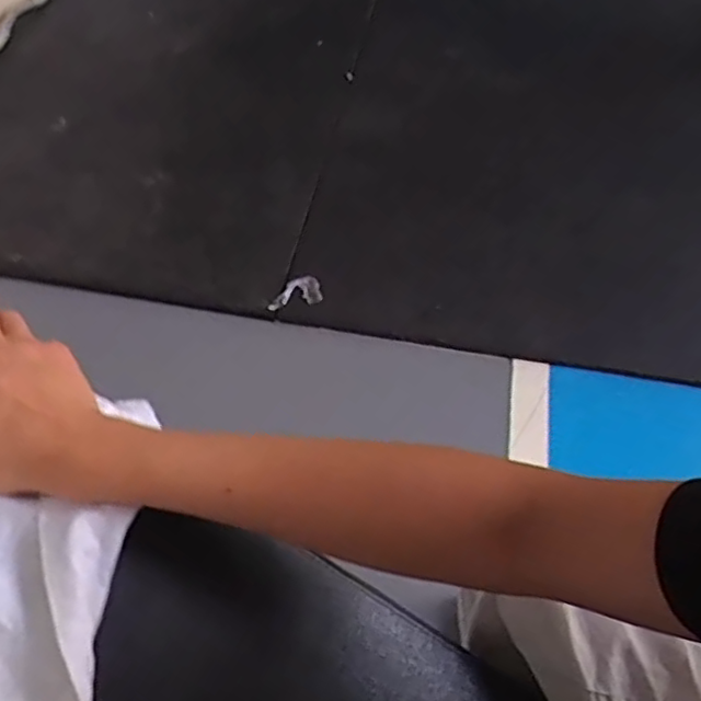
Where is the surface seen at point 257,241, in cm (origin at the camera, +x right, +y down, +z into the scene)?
(-18.6, -21.9, 137.3)

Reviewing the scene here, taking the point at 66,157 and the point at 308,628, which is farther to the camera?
the point at 66,157

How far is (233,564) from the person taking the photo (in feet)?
1.596

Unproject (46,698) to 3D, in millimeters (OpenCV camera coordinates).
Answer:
(-167, 191, 376)

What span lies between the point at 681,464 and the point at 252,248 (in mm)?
991

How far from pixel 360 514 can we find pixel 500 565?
8.1cm

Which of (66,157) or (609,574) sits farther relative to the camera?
(66,157)

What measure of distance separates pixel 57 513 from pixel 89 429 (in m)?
0.052

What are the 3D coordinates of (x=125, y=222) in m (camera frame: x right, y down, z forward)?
(-0.505, -0.286, 1.532)

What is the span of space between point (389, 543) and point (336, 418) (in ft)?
3.394

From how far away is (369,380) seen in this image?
1381mm

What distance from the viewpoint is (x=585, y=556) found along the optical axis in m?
0.354

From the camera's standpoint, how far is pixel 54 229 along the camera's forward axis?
160.4 centimetres

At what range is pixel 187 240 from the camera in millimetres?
1458

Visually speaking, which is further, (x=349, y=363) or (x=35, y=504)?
(x=349, y=363)

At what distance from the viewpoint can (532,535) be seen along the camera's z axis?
14.29 inches

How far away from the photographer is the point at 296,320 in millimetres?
1345

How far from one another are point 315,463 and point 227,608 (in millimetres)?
174

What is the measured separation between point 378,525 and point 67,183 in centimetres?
149.7

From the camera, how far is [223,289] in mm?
1358

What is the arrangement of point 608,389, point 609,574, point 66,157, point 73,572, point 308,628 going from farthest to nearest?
point 66,157 → point 608,389 → point 308,628 → point 73,572 → point 609,574

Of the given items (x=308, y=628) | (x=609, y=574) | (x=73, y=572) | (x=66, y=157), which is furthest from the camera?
(x=66, y=157)

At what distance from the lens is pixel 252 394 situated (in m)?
1.409
